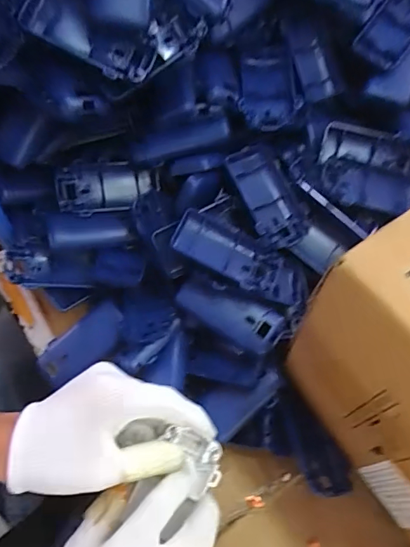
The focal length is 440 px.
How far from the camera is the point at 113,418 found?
28.7cm

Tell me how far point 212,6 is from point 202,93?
0.065 m

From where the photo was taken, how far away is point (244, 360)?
0.383 meters

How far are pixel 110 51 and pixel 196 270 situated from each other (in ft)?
0.608

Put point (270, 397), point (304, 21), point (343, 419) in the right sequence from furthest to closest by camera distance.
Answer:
point (304, 21) → point (270, 397) → point (343, 419)

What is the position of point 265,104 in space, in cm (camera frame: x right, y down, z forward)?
(5.4, -15.3, 40.4)

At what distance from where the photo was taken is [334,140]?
0.435 metres

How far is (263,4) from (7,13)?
226mm

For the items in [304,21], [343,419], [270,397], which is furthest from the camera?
[304,21]

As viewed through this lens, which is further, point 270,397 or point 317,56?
point 317,56

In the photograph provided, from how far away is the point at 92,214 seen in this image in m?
0.411

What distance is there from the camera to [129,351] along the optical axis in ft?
1.304

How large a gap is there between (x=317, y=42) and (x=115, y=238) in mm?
272

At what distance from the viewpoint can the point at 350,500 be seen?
1.276 ft

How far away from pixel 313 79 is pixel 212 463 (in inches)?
14.40

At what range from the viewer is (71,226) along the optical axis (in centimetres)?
40.5

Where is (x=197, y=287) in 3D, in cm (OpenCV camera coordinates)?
(-0.7, 1.3, 39.0)

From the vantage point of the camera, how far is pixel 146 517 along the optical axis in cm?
28.1

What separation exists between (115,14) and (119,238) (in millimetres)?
183

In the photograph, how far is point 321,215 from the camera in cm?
40.7

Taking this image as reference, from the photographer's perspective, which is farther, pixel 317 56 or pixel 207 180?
pixel 317 56

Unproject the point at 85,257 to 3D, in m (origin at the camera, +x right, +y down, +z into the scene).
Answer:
(-0.113, -0.015, 0.413)

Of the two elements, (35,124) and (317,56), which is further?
(317,56)
